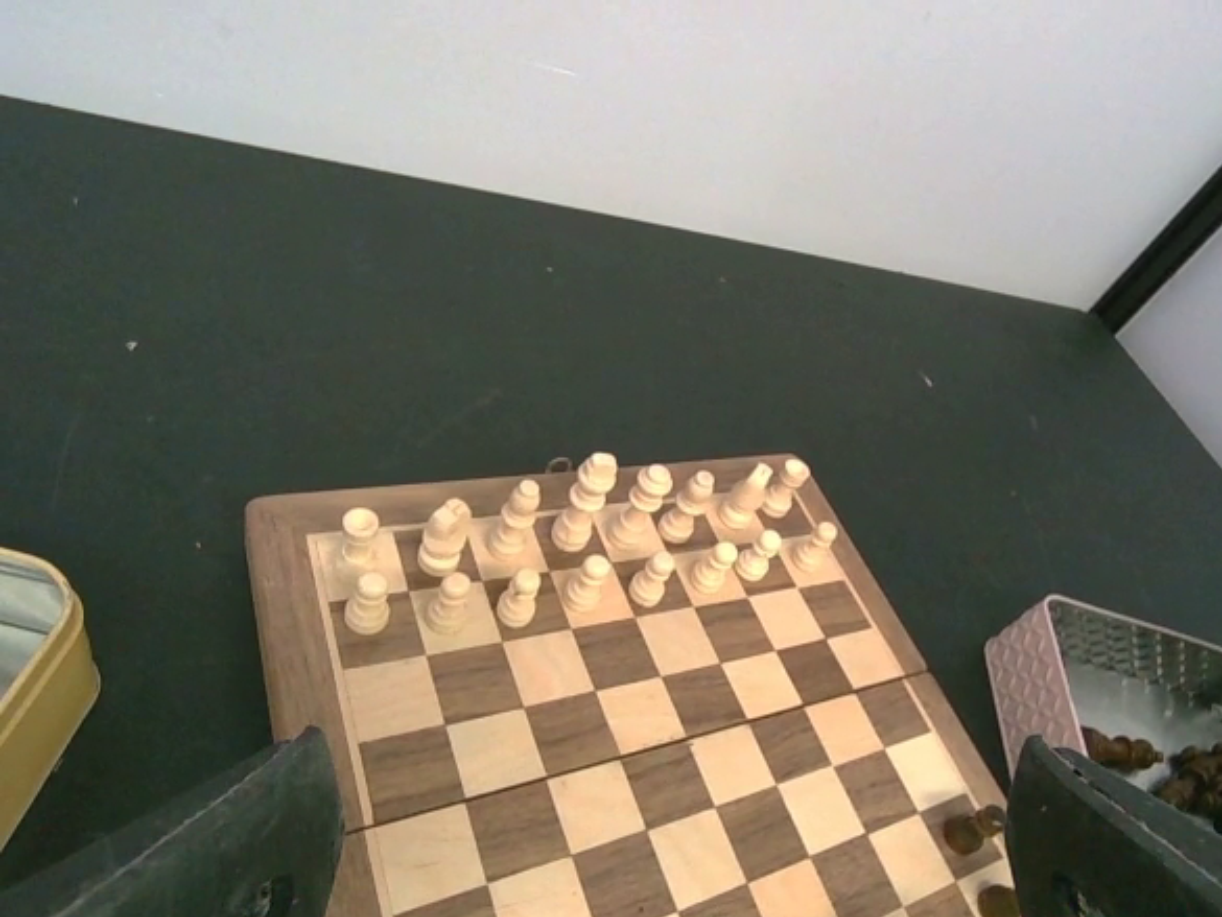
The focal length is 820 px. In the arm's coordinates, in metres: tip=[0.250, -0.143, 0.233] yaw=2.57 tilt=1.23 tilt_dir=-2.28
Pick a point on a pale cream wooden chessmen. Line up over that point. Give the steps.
Pale cream wooden chessmen: at (679, 521)
Spot straight below the gripper: below the image
Error right in the image ≈ 0.071 m
Error up in the image ≈ 0.222 m
Image right, in the arm's axes = (cos(yaw), sin(yaw)) = (cos(2.57), sin(2.57)) = (-0.841, 0.541)
Image up, in the arm's axes = (-sin(yaw), cos(yaw)) = (-0.541, -0.841)
Move = error right · image right + error up · image up = 0.071 · (-0.841, 0.541) + 0.222 · (-0.541, -0.841) = (-0.180, -0.148) m
New position = tip + move = (0.250, -0.143) + (-0.180, -0.148) = (0.070, -0.291) m
Distance to move = √((-0.180)² + (-0.148)²) = 0.233 m
Lined up already (within 0.02 m)? 0.233 ≥ 0.02, so no
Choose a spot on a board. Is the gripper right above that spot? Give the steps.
Board: at (494, 872)
Spot straight below the gripper: below the image
Error right in the image ≈ 0.013 m
Error up in the image ≈ 0.056 m
Image right, in the arm's axes = (cos(yaw), sin(yaw)) = (cos(2.57), sin(2.57)) = (-0.841, 0.541)
Image up, in the arm's axes = (-sin(yaw), cos(yaw)) = (-0.541, -0.841)
Move = error right · image right + error up · image up = 0.013 · (-0.841, 0.541) + 0.056 · (-0.541, -0.841) = (-0.041, -0.040) m
New position = tip + move = (0.250, -0.143) + (-0.041, -0.040) = (0.209, -0.183) m
Distance to move = √((-0.041)² + (-0.040)²) = 0.057 m
Lined up (within 0.02 m)? 0.057 ≥ 0.02, so no
